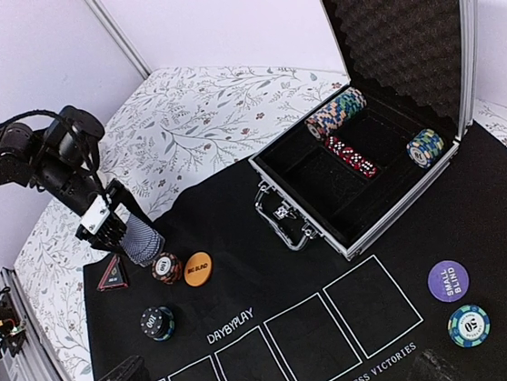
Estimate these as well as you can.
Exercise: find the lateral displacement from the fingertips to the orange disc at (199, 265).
Left: 10.5 cm.
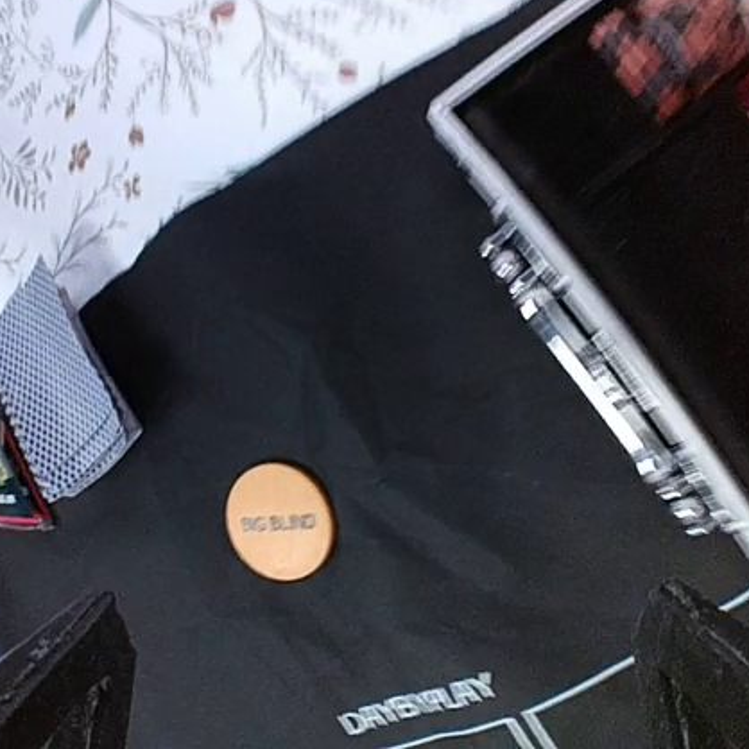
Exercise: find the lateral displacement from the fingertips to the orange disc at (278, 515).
Left: 4.0 cm.
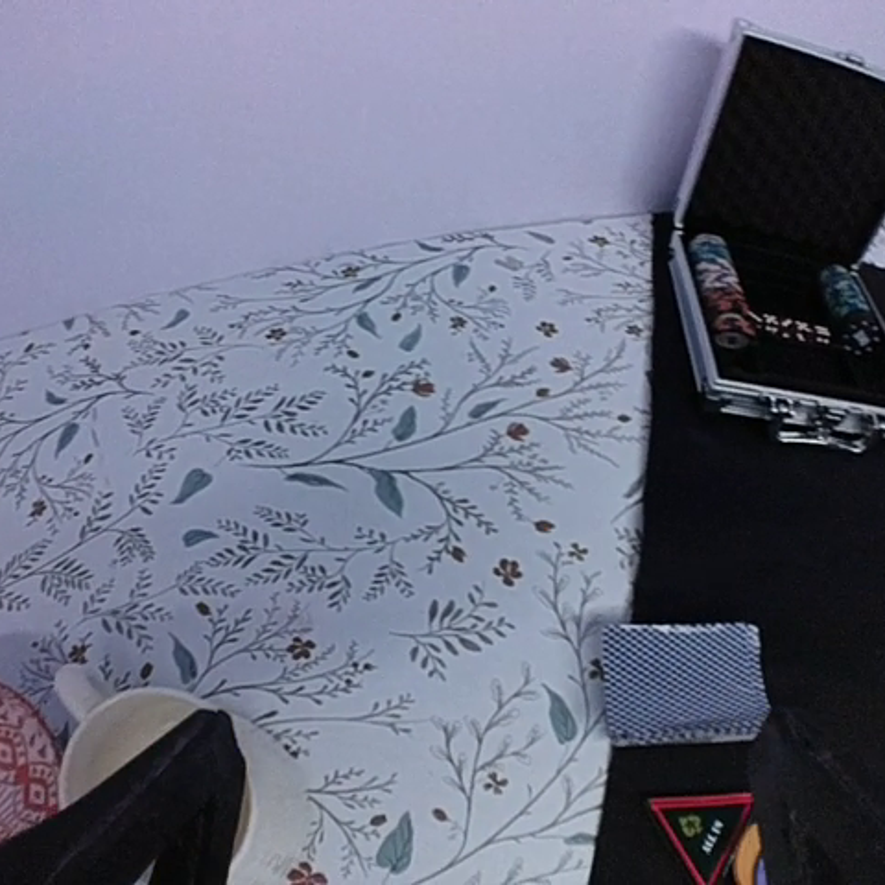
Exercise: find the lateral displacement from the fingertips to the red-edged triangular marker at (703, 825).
Right: 10.9 cm.
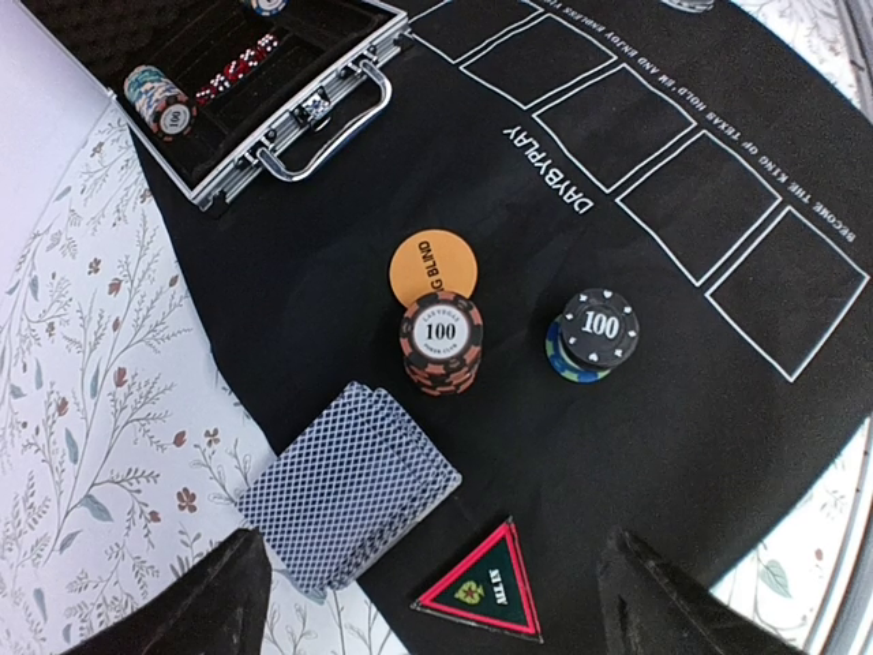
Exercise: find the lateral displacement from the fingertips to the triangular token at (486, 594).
Right: 2.6 cm.
